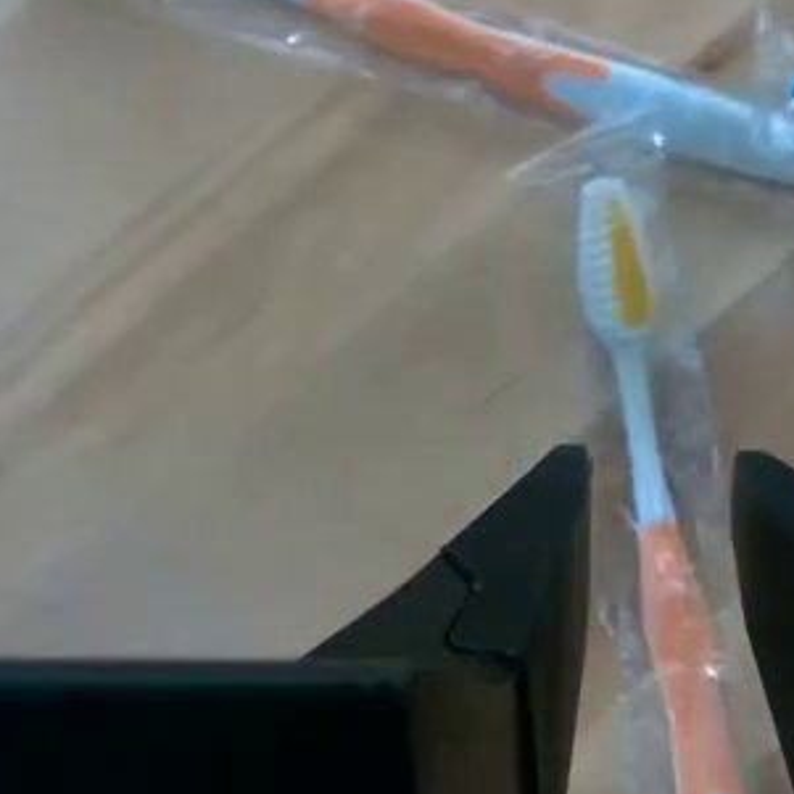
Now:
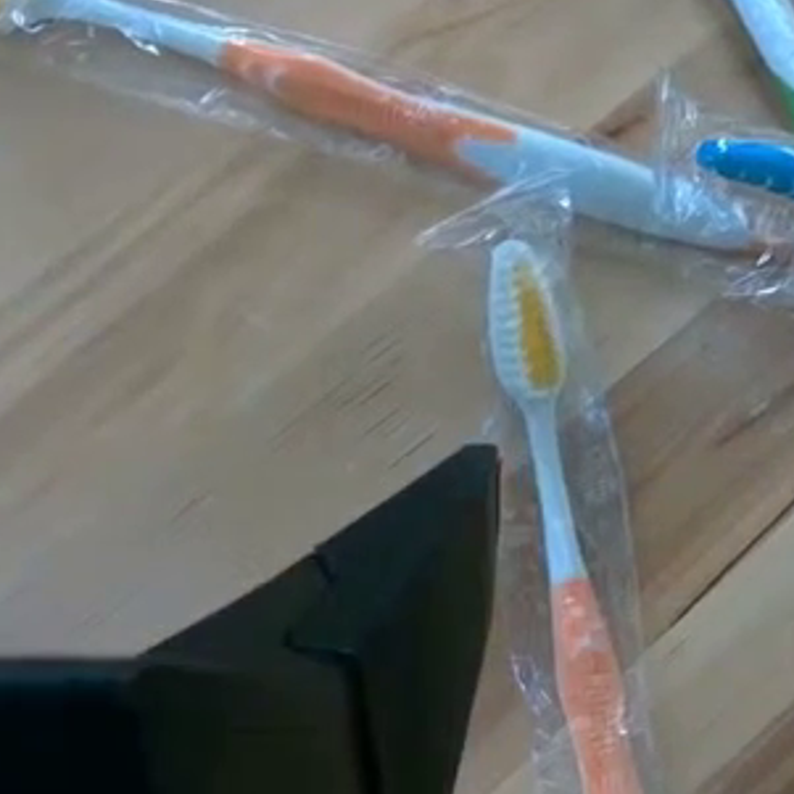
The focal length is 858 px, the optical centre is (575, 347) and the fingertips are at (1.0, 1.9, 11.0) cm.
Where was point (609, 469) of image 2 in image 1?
[701, 412]
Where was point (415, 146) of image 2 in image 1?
[504, 83]
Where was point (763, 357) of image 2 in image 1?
out of view
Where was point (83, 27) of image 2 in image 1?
out of view
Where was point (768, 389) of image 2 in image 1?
out of view
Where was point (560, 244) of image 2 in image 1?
[652, 181]
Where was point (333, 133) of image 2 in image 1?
[421, 71]
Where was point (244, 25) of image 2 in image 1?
out of view
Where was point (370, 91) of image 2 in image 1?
[458, 27]
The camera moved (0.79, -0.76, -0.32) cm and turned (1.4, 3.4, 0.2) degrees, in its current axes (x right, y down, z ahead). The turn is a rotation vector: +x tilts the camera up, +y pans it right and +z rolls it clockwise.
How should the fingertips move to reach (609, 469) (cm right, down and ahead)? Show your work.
In image 1: (701, 412)
Lens distortion: small
Corrected for the turn = (701, 412) rotated by (-1.4, -3.4, -0.2) degrees = (650, 432)
Disparity in x = 650 - 609 = 41 px
Pixels from centre = 650 - 575 = 75 px
Depth = (focal length · move right - pixels from centre · move ahead) / disparity = (858 · 0.79 - 75 · (-0.32)) / 41 = (677.82 - (-24)) / 41 = 701.82 / 41 = 17.1 cm
Right of the camera = (x - centre x) · depth / focal length = (609 - 575) · 17.1 / 858 = 0.7 cm
Down from the camera = (y - centre y) · depth / focal length = (469 - 347) · 17.1 / 858 = 2.4 cm
Offset = (right, down, depth) - fingertips = (0.7, 2.4, 17.1) - (1.0, 1.9, 11.0) = (-0.3, 0.5, 6.1) cm
Would the fingertips close on that exact spot? no
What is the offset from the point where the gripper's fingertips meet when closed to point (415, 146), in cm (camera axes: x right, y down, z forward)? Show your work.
In image 1: (504, 83)
Lens distortion: small
Corrected for the turn = (504, 83) rotated by (-1.4, -3.4, -0.2) degrees = (452, 104)
Disparity in y = 104 - 146 = -42 px
Pixels from centre = 104 - 347 = -243 px
Depth = (focal length · move down - pixels from centre · move ahead) / disparity = (858 · (-0.76) - (-243) · (-0.32)) / (-42) = (-652.08 - 77.76) / (-42) = -729.84 / (-42) = 17.4 cm
Right of the camera = (x - centre x) · depth / focal length = (415 - 575) · 17.4 / 858 = -3.2 cm
Down from the camera = (y - centre y) · depth / focal length = (146 - 347) · 17.4 / 858 = -4.1 cm
Offset = (right, down, depth) - fingertips = (-3.2, -4.1, 17.4) - (1.0, 1.9, 11.0) = (-4.2, -6.0, 6.4) cm
Would the fingertips close on that exact spot? no
